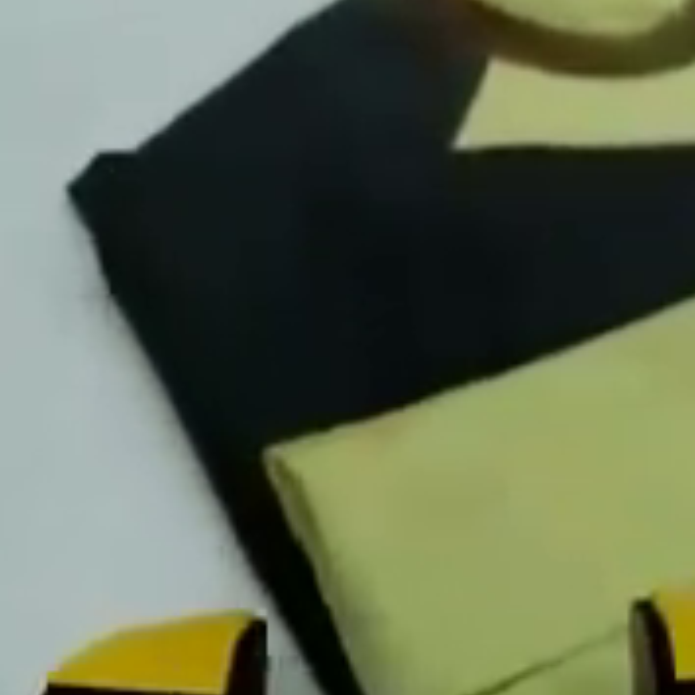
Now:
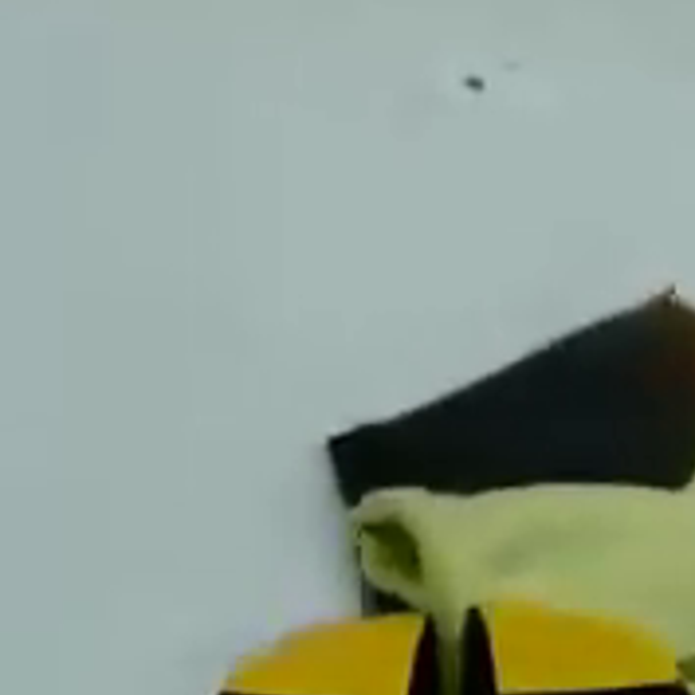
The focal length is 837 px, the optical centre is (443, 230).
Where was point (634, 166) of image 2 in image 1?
out of view
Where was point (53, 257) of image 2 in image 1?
out of view
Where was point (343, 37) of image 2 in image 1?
out of view
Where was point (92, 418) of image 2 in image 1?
out of view
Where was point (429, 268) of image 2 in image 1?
out of view
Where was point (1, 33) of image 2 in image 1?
out of view
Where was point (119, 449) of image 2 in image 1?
out of view
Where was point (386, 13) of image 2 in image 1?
out of view
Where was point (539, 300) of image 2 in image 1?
out of view
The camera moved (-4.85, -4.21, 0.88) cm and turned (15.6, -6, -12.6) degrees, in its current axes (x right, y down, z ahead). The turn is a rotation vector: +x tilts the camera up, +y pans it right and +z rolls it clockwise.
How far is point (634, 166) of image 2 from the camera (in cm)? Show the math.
Match in image 1: out of view, so can't triangulate
Estimated depth ~ 34.4 cm
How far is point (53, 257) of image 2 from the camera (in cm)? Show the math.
Match in image 1: out of view, so can't triangulate
Estimated depth ~ 21.7 cm
